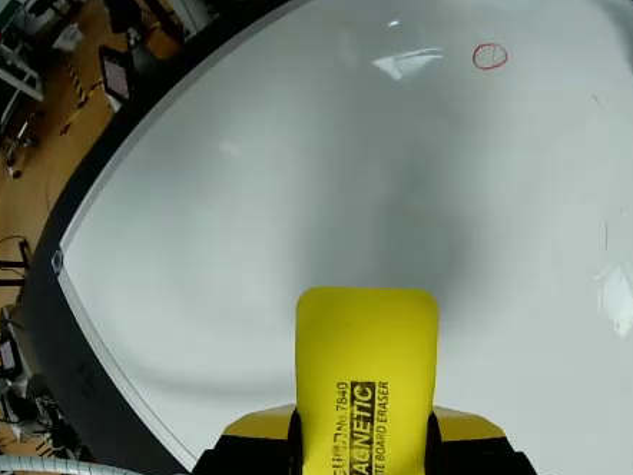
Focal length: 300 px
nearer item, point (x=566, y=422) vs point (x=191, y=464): point (x=566, y=422)
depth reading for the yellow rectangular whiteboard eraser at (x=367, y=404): 8.1 cm
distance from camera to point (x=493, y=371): 14.6 cm
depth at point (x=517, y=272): 15.3 cm
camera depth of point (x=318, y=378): 8.5 cm
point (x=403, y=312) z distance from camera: 8.8 cm
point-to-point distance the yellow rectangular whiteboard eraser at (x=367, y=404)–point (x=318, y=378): 1.7 cm
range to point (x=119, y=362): 18.5 cm
